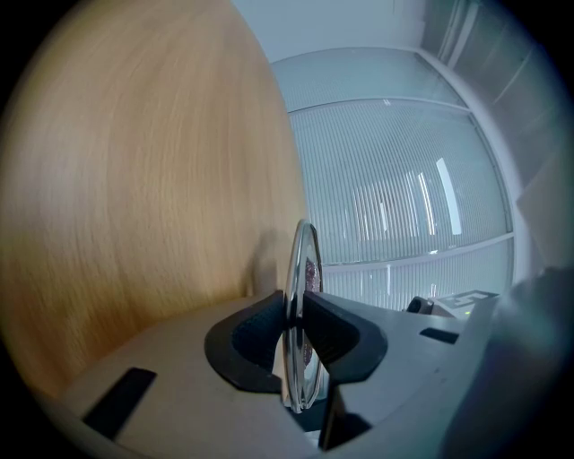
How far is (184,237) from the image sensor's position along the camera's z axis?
0.252 feet

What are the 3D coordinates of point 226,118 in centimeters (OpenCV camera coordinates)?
(-7.0, -12.4, 12.1)

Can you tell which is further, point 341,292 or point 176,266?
point 341,292

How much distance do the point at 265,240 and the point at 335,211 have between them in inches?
22.37

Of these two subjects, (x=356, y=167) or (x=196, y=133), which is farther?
(x=356, y=167)

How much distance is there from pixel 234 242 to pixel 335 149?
0.803 metres

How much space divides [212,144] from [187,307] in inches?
5.27

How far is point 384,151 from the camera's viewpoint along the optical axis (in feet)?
1.999

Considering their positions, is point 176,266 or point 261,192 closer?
point 176,266

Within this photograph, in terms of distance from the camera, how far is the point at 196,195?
8.9cm

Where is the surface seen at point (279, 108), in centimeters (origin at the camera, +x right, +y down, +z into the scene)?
(-3.0, -39.6, 36.1)

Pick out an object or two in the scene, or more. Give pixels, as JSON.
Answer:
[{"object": "glass pot lid", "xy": [304, 270]}]

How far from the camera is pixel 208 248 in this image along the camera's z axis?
0.316ft

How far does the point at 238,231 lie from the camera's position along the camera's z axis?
137mm

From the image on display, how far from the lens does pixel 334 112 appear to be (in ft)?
2.290

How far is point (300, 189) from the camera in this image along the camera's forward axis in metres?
0.557

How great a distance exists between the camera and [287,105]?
79.8cm

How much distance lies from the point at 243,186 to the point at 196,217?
78 millimetres
